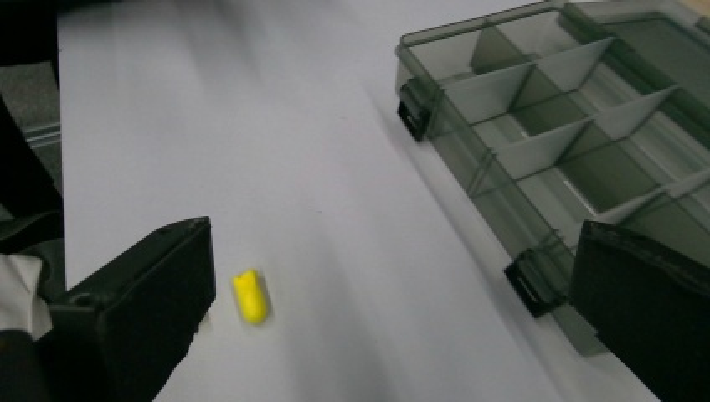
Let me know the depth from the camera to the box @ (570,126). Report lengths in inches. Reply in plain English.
In camera coordinates, the box @ (570,126) has a depth of 7.3 in.

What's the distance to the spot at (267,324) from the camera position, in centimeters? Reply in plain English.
The spot at (267,324) lies at roughly 17.3 cm from the camera.

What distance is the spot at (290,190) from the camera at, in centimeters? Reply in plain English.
The spot at (290,190) lies at roughly 21.3 cm from the camera.

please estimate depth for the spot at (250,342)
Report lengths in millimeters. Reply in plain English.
Seen from the camera, the spot at (250,342) lies at a depth of 169 mm.

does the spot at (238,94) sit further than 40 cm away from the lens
No

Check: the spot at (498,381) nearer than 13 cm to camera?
No

